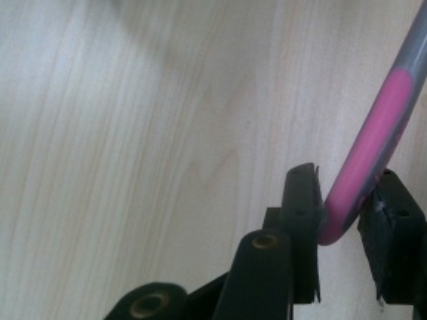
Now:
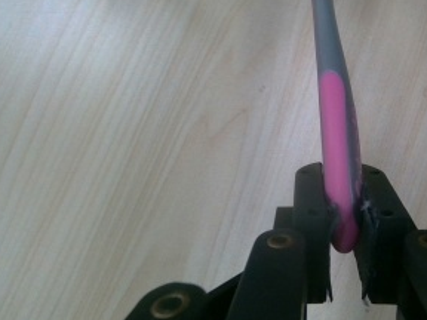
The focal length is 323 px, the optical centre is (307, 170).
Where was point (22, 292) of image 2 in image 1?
out of view
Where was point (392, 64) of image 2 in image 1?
[381, 76]
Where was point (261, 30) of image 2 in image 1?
[237, 61]
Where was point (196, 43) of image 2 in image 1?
[174, 86]
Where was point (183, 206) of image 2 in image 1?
[187, 261]
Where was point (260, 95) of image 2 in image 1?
[246, 132]
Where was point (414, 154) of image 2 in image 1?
[421, 174]
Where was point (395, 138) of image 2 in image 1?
[397, 158]
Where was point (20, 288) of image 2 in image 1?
out of view
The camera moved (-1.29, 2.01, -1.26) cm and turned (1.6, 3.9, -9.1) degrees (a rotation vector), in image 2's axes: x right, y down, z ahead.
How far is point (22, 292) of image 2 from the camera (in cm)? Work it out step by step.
Same point in image 1: out of view, so can't triangulate
Estimated depth ≈ 17.6 cm
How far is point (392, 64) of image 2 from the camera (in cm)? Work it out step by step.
Same point in image 1: (381, 76)
Lens distortion: small
Corrected for the turn = (381, 76) rotated by (-1.6, -3.9, 9.1) degrees = (371, 98)
Disparity in y = 98 - 64 = 34 px
Pixels from centre = 98 - 170 = -72 px
Depth = (focal length × move down - pixels from centre × move ahead) / disparity = (323 × 2.01 - (-72) × (-1.26)) / 34 = (649.23 - 90.72) / 34 = 558.51 / 34 = 16.4 cm
